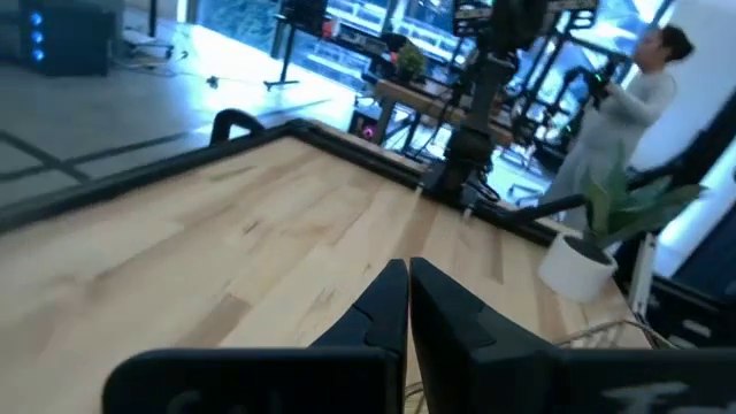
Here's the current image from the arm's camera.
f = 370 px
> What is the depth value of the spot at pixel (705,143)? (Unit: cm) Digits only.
60.4
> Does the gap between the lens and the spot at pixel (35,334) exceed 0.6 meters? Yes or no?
no
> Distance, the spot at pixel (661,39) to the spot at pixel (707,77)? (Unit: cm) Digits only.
122.9
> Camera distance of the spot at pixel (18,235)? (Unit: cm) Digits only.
34.6
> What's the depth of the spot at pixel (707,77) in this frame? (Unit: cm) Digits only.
247.4
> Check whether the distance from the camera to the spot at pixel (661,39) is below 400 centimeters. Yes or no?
yes
